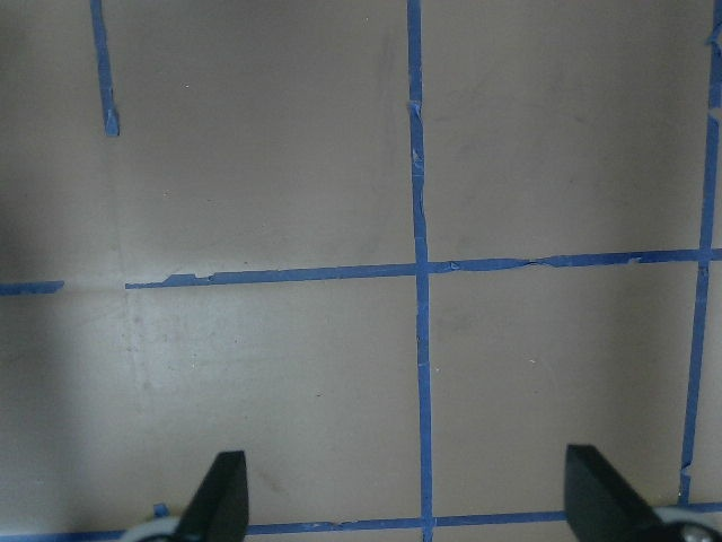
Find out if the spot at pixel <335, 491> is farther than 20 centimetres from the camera Yes
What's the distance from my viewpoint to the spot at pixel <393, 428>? 46.4 centimetres
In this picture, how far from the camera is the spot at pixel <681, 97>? 41.2 centimetres
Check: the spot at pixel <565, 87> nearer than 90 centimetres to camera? Yes
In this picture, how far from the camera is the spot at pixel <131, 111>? 41.2 centimetres
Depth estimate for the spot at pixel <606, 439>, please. 46.7 centimetres
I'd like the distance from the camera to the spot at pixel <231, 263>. 43.6 centimetres
